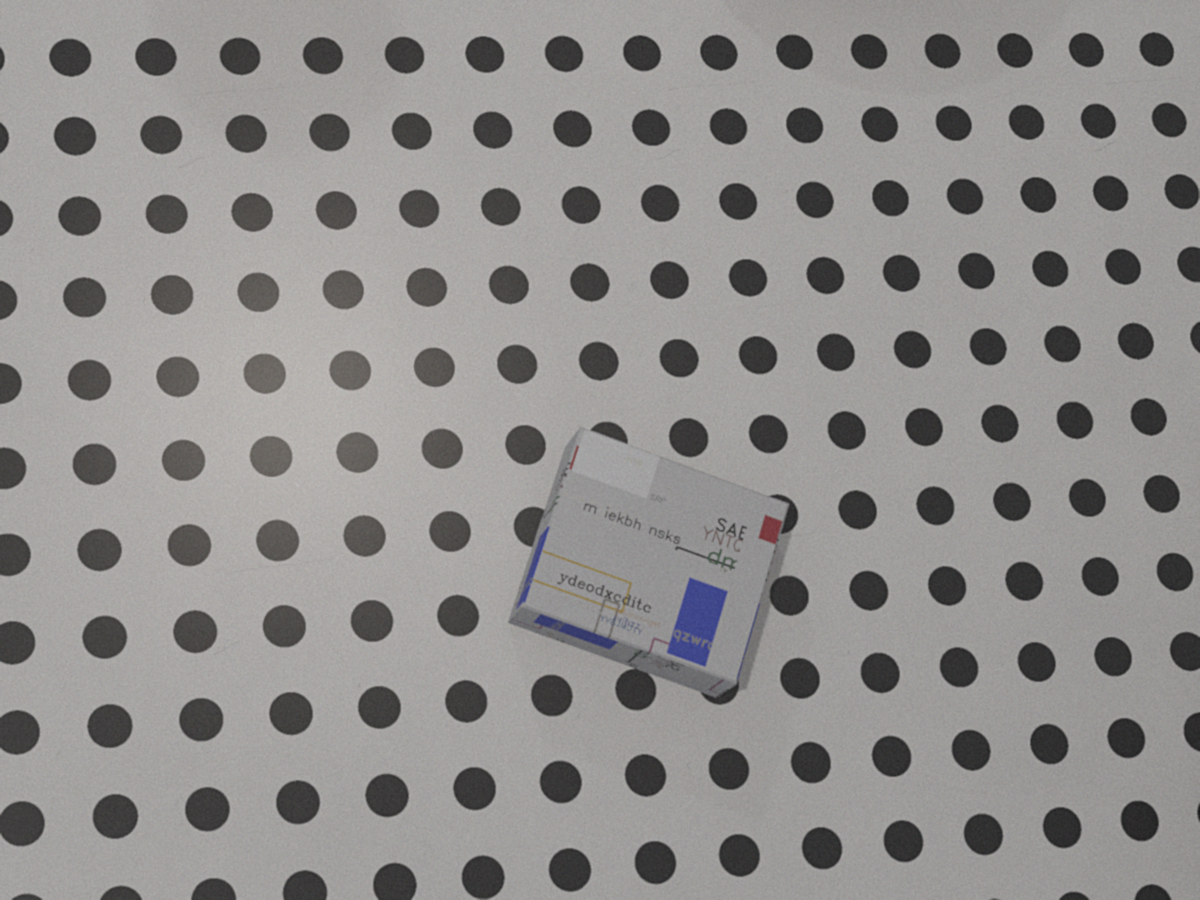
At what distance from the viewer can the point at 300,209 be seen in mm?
970

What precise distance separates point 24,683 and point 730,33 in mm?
380

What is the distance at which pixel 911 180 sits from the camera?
3.384 feet

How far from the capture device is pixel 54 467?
0.923 meters

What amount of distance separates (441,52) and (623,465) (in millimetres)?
186

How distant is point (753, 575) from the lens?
36.98 inches

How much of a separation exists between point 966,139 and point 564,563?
26.0 cm

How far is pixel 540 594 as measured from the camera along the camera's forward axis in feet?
3.016

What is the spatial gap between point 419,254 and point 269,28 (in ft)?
0.349

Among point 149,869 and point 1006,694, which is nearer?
point 149,869

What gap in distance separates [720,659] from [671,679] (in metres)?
0.028

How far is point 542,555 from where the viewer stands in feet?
3.030

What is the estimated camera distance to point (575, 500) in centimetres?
93.2

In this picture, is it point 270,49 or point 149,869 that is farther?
point 270,49

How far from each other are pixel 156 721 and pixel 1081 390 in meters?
0.386

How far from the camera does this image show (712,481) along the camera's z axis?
94.6cm

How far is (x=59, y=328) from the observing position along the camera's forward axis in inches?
36.89

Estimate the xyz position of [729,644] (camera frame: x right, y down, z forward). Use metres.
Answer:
(0.047, 0.070, 0.930)

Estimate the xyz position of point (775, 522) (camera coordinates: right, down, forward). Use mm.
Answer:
(65, 27, 947)

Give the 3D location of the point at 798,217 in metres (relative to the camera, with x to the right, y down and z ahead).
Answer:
(0.079, -0.092, 1.016)
